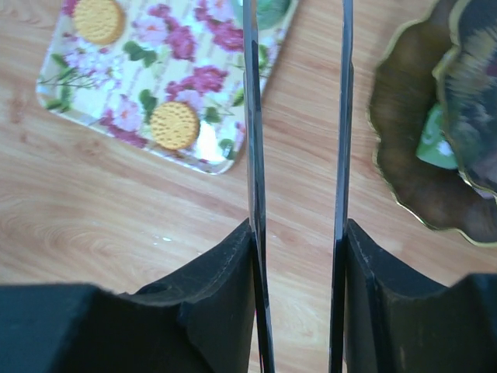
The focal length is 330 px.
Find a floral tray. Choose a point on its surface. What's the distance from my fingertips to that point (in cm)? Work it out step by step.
Where the fingertips would meet: pixel (285, 225), depth ~ 14.9 cm
Floral tray: pixel (172, 61), depth ~ 34.1 cm
Ahead = object depth - fingertip depth = 34.1 - 14.9 = 19.2 cm
Right of the fingertips ~ -12.3 cm
Down from the fingertips ~ -14.4 cm
Total distance = sqrt(ahead**2 + right**2 + down**2) = sqrt(19.2**2 + (-12.3)**2 + (-14.4)**2) = 27.0 cm
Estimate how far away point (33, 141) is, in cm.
35.2
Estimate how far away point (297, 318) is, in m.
0.361
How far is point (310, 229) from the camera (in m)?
0.355
